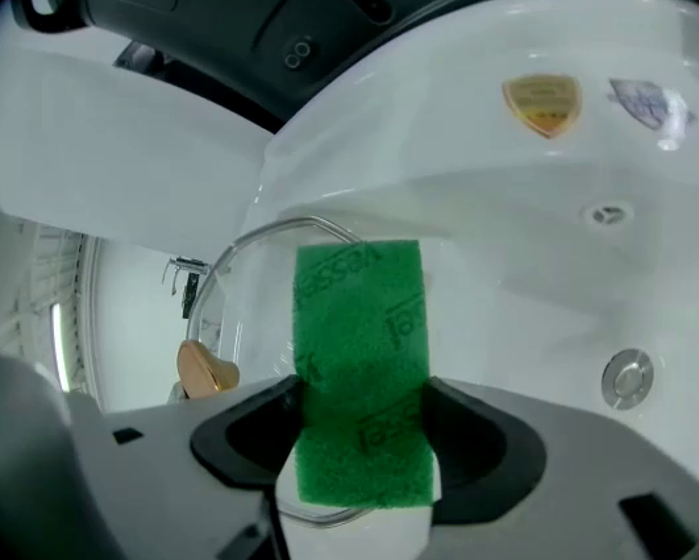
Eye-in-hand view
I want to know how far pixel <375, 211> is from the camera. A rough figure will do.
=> 151 mm
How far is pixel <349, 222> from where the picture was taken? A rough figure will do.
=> 184 mm
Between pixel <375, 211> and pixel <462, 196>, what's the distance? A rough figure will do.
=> 69 mm
